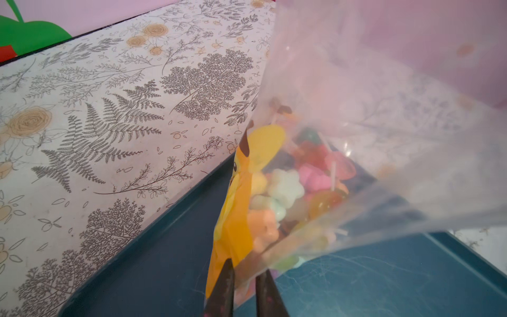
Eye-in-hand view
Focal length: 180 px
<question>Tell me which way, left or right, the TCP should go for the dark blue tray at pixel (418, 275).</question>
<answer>right</answer>
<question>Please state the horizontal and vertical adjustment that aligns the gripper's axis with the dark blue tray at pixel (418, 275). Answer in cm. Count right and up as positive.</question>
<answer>[14.0, -5.3]</answer>
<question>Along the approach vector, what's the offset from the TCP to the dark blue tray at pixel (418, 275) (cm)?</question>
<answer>2.8</answer>
